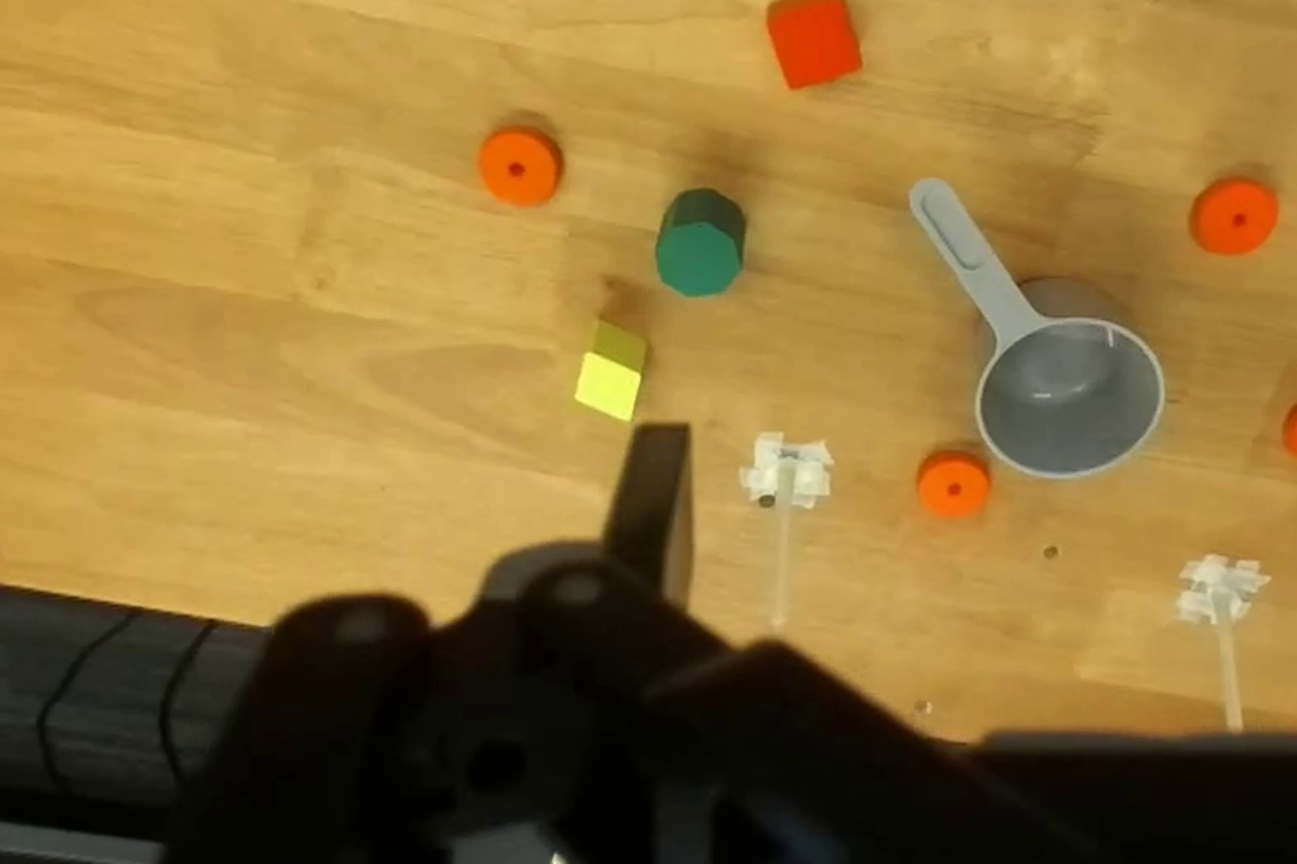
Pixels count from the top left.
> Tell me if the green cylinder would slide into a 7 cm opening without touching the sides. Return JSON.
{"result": true}
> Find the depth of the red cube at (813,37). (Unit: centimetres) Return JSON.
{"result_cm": 50.4}
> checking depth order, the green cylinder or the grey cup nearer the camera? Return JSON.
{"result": "green cylinder"}
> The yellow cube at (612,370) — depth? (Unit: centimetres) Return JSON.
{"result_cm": 57.6}
